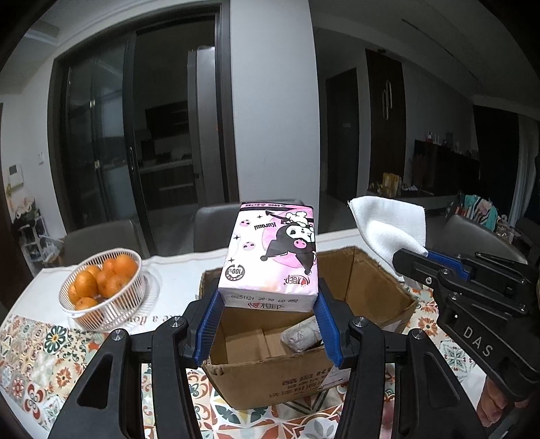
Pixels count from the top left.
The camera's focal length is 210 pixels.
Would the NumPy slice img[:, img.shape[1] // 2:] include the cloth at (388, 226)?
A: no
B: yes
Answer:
B
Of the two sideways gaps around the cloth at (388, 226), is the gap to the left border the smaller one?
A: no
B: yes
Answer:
A
